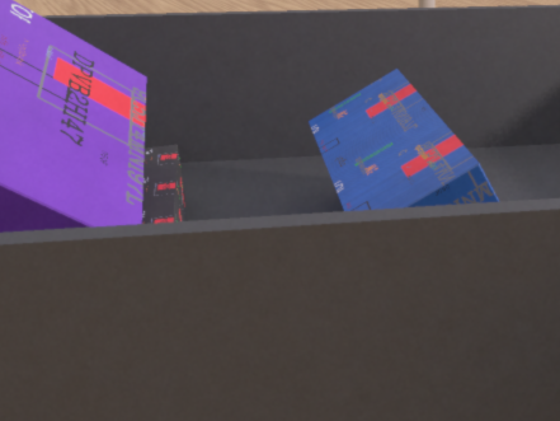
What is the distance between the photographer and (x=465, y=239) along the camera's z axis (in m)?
0.310

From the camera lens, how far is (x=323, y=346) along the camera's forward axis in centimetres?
32.2

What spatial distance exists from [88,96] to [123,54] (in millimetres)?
183

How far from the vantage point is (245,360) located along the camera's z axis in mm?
321

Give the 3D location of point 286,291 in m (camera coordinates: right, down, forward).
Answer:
(0.002, 0.029, 0.312)

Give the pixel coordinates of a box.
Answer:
(18,135)

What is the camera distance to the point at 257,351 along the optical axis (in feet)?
1.051

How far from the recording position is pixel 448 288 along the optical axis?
31.8 centimetres

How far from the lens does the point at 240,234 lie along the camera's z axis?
30.1cm

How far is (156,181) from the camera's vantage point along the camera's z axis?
54.7 cm

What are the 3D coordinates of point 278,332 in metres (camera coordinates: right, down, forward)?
(0.000, 0.044, 0.318)

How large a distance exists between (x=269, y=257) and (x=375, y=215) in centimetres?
4.0

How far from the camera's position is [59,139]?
1.438 ft
